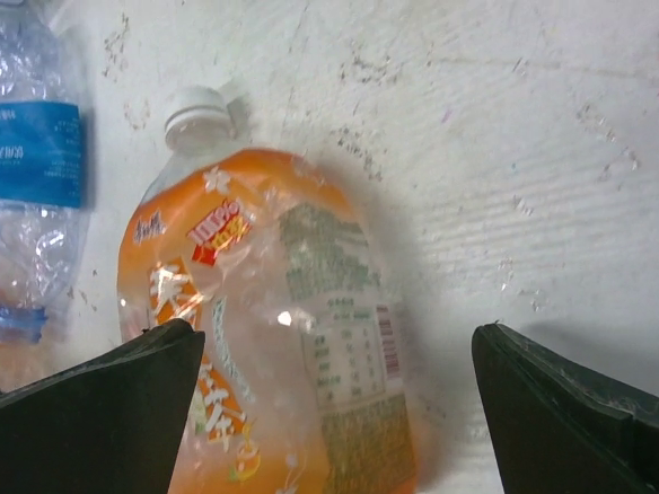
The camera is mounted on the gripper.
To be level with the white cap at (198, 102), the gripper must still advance 11.9 centimetres.
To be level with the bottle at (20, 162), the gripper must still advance 15.6 centimetres.
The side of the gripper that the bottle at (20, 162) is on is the left.
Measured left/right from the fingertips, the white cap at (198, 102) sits 6.3 centimetres left.
